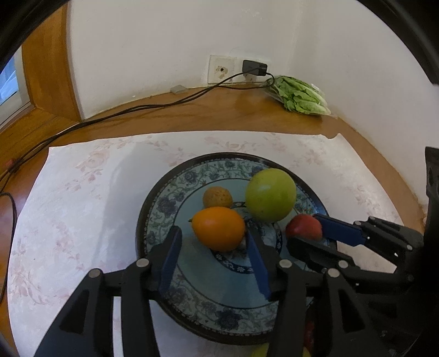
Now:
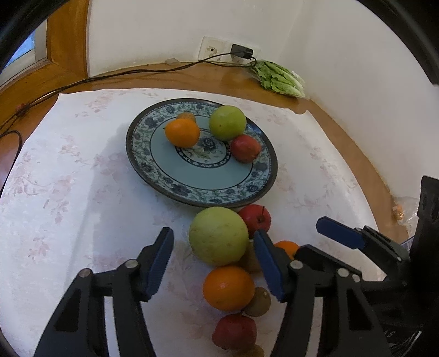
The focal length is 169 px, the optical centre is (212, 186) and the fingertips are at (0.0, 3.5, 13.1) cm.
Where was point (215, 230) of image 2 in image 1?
out of view
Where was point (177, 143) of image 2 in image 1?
[213, 247]
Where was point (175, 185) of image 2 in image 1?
[220, 312]
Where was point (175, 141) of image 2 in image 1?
[210, 244]
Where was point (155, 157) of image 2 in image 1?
[185, 272]
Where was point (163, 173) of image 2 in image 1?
[201, 296]
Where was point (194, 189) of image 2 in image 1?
[244, 310]
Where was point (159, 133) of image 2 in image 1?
[181, 223]
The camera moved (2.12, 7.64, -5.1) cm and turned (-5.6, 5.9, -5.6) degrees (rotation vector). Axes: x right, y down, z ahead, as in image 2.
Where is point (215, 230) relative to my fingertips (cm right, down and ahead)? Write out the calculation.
In image 1: out of view, so can't triangulate
Depth by eye ≈ 10.4 cm
Right of the camera = (x - centre x) × depth / focal length = (215 - 212) × 10.4 / 169 = 0.2 cm
Down from the camera = (y - centre y) × depth / focal length = (230 - 186) × 10.4 / 169 = 2.7 cm
From the fingertips = (right, down, depth) - fingertips = (0.2, 2.7, 10.4) - (0.0, 3.5, 13.1) = (0.2, -0.8, -2.7) cm
Is that point where the fingertips would close? maybe
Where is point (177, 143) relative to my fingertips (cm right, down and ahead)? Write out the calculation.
In image 1: (213, 247)
Lens distortion: small
Corrected for the turn = (213, 247) rotated by (5.6, -5.9, 5.6) degrees = (191, 228)
Parallax in y = 228 - 143 = 85 px
Pixels from centre = 228 - 186 = 42 px
Depth = (focal length × move down - pixels from centre × move ahead) / parallax = (169 × 7.64 - 42 × (-5.1)) / 85 = (1291.16 - (-214.2)) / 85 = 1505.36 / 85 = 17.7 cm
Right of the camera ≈ -3.8 cm
Down from the camera ≈ -4.7 cm
From the fingertips = (right, down, depth) - fingertips = (-3.8, -4.7, 17.7) - (0.0, 3.5, 13.1) = (-3.8, -8.2, 4.6) cm
Is that point where the fingertips would close? no
